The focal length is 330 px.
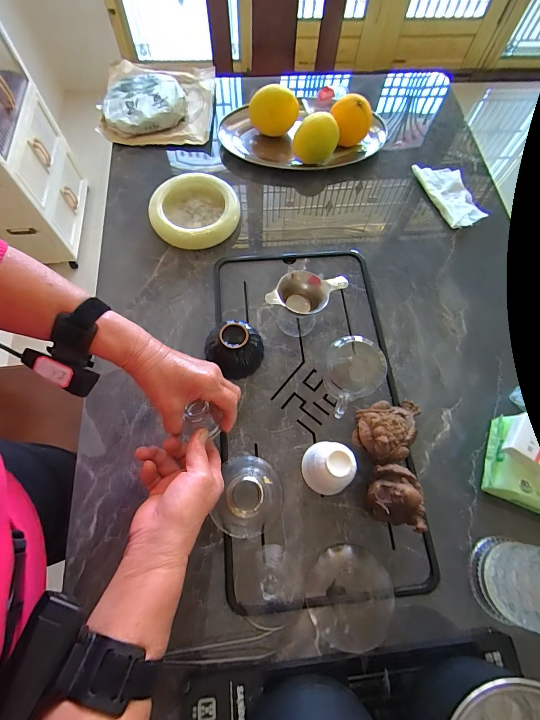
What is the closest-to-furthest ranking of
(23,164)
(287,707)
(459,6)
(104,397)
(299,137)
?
(287,707)
(104,397)
(299,137)
(23,164)
(459,6)

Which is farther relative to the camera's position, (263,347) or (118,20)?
(118,20)

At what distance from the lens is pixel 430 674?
0.365 meters

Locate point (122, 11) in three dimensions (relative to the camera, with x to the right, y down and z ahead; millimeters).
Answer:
(-803, -1893, 1818)

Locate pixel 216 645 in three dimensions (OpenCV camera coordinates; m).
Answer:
(-0.059, 0.317, 0.373)

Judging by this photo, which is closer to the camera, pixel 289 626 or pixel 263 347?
pixel 289 626

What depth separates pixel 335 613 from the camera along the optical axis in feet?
1.289

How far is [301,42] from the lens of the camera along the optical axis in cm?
178.5

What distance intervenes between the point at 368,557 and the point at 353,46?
254.2cm

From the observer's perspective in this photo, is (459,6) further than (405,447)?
Yes

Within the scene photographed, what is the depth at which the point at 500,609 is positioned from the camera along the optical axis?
1.242ft

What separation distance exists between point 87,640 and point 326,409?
0.350m

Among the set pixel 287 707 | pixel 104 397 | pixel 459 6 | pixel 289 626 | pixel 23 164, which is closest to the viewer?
pixel 287 707

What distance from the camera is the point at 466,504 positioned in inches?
17.44

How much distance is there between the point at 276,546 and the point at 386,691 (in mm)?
179

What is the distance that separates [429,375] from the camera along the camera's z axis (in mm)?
512

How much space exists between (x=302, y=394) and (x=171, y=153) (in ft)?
1.839

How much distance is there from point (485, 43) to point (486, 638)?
2.829 m

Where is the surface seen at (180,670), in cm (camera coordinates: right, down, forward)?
(-9.6, 33.4, 36.1)

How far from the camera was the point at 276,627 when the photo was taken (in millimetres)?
384

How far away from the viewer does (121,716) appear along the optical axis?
0.225 meters

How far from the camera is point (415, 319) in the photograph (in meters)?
0.546

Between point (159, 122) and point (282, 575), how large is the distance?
81.9cm
